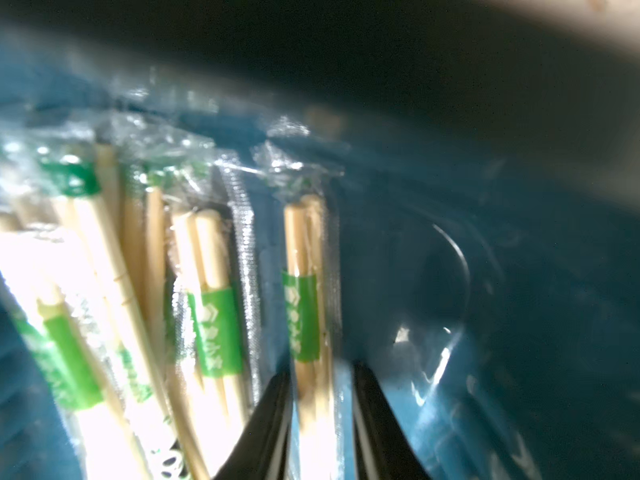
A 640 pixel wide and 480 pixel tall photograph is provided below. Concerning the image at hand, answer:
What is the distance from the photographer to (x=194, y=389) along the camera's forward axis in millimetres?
93

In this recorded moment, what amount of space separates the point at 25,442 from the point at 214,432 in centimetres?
6.2

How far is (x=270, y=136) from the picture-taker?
0.074 metres

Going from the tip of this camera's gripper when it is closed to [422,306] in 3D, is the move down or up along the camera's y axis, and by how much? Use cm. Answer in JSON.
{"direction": "up", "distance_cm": 2.9}

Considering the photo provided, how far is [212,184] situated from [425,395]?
0.330ft

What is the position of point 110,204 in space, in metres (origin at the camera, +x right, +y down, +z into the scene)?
(-0.058, -0.009, 0.073)

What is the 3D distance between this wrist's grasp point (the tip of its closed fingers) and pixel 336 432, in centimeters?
1.7

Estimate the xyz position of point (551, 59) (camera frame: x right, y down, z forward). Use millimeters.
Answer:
(59, -43, 69)

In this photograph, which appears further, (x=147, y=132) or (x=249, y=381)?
(x=249, y=381)

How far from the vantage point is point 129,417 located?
3.25 inches

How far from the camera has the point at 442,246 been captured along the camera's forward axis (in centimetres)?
8.1

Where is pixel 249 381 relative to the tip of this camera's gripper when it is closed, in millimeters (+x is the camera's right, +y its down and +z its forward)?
(-25, -2, 0)

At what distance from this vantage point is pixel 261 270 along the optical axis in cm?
8.5

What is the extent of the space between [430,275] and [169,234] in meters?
0.080

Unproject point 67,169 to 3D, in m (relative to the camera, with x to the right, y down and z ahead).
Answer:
(-0.063, -0.017, 0.066)

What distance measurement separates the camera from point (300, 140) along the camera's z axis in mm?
75

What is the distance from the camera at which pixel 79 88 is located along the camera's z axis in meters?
0.068

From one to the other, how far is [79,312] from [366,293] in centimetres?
8.2

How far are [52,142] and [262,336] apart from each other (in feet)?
0.252

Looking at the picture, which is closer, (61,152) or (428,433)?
(61,152)

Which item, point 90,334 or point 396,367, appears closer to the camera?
point 90,334

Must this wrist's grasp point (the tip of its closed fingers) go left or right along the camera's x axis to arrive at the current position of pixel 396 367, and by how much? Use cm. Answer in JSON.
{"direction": "right", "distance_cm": 2.8}

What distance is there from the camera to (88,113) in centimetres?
6.9

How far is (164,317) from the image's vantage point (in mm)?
85
